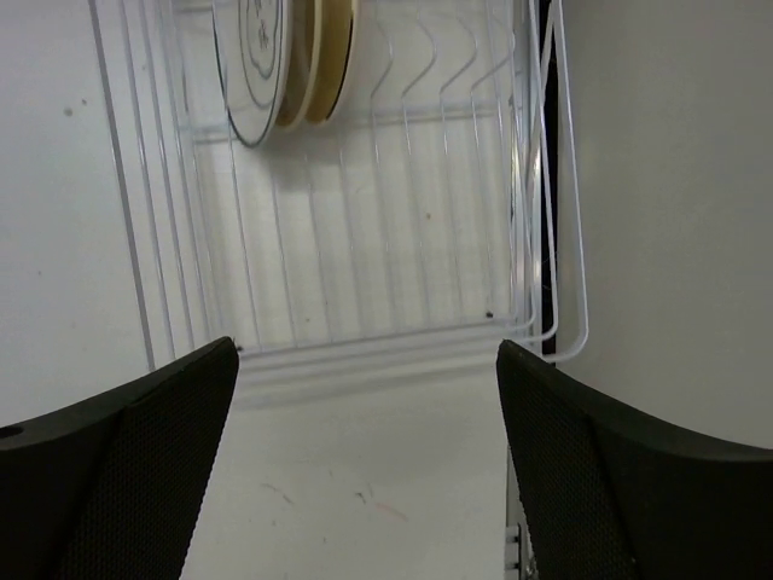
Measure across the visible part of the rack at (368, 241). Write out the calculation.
Real span ≈ 40.7 cm
Opposite edges: (122, 195), (574, 163)
Apparent span = sqrt((574 - 122)^2 + (195 - 163)^2) = 453 px
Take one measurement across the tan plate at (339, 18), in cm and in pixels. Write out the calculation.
Real span ≈ 2.0 cm
Opposite edges: (320, 59), (351, 64)
Apparent span = sqrt((351 - 320)^2 + (64 - 59)^2) = 31 px
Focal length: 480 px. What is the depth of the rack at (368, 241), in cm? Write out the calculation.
Depth = focal length * real span / apparent span = 480 * 40.7 / 453 = 43.1 cm
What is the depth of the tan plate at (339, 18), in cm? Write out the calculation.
Depth = focal length * real span / apparent span = 480 * 2.0 / 31 = 31.0 cm
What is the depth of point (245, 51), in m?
0.36
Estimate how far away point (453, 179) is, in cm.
43.7
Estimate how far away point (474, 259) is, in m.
0.45
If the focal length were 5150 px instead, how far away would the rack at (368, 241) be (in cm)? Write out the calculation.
Depth = focal length * real span / apparent span = 5150 * 40.7 / 453 = 462.7 cm
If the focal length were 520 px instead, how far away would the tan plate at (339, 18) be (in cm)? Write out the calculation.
Depth = focal length * real span / apparent span = 520 * 2.0 / 31 = 33.5 cm
